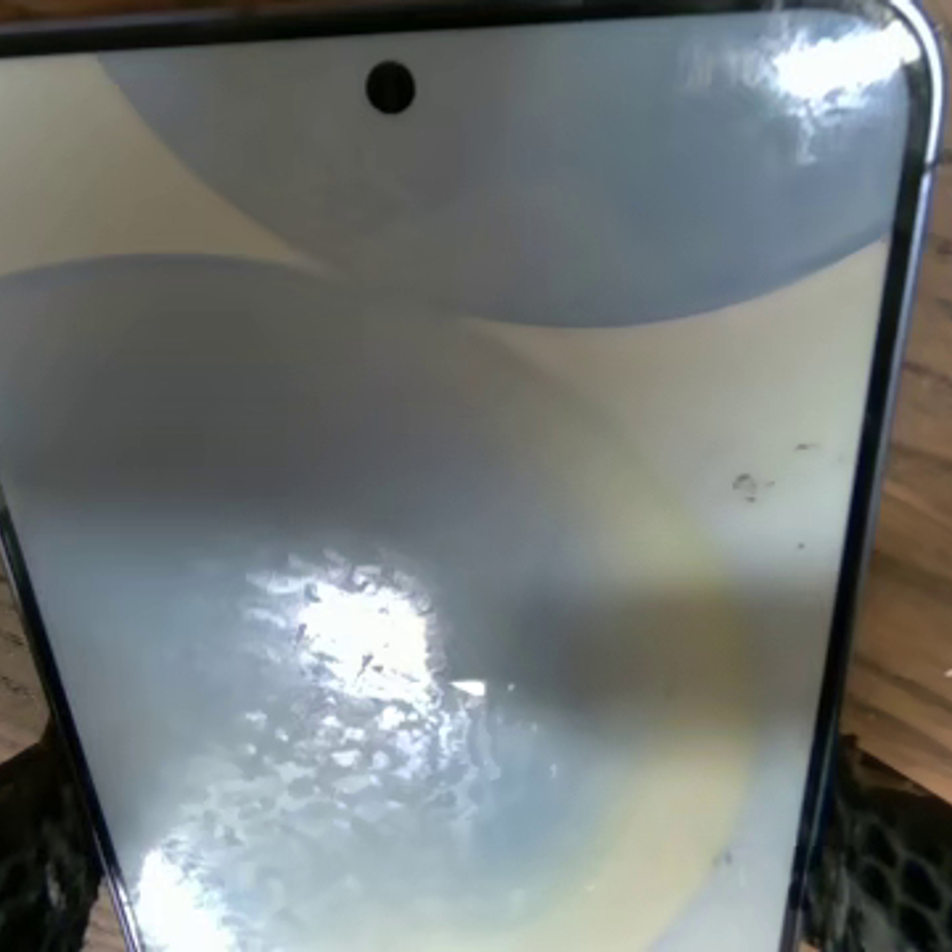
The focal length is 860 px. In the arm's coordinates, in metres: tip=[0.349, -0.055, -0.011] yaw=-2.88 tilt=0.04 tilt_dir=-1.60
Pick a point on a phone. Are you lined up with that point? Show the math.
Phone: pixel (413, 289)
Going straight down, the gripper lands at: (451, 781)
Gap right in the image ≈ -0.004 m
Gap up in the image ≈ 0.056 m
Image right, in the arm's axes = (cos(yaw), sin(yaw)) = (cos(-2.88), sin(-2.88)) = (-0.966, -0.259)
Image up, in the arm's axes = (-sin(yaw), cos(yaw)) = (0.259, -0.966)
Move = gap right · image right + gap up · image up = -0.004 · (-0.966, -0.259) + 0.056 · (0.259, -0.966) = (0.018, -0.053) m
Goal = tip + move = (0.349, -0.055) + (0.018, -0.053) = (0.367, -0.108) m
Length of the move = √(0.018² + (-0.053)²) = 0.056 m
Lined up (within 0.02 m)? 0.056 ≥ 0.02, so no
